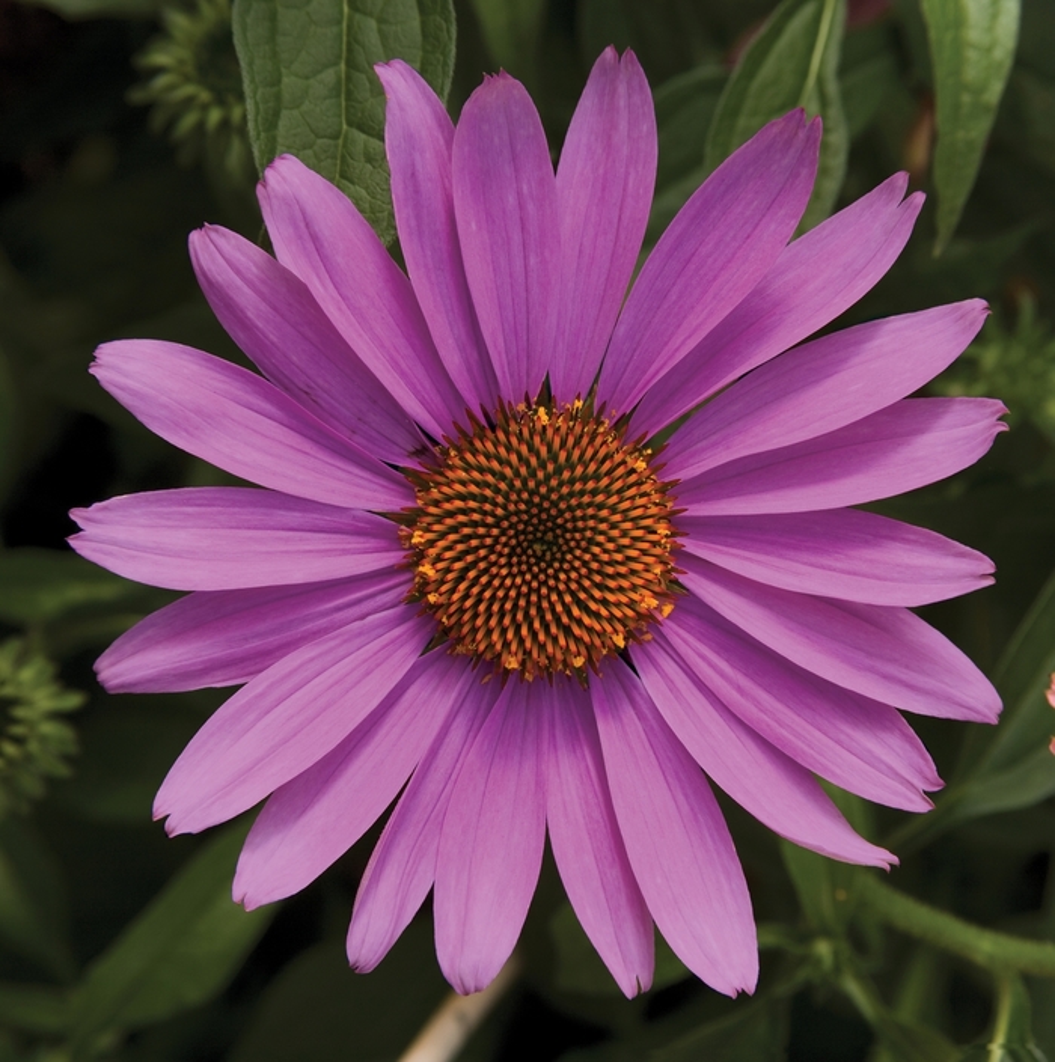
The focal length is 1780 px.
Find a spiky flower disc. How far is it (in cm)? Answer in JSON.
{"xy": [543, 540], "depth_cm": 20.5}
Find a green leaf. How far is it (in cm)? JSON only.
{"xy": [172, 948], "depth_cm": 21.4}
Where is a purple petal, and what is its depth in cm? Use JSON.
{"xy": [602, 214], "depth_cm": 17.9}
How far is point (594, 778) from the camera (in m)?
0.197
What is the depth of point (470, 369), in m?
0.193
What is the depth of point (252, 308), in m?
0.177
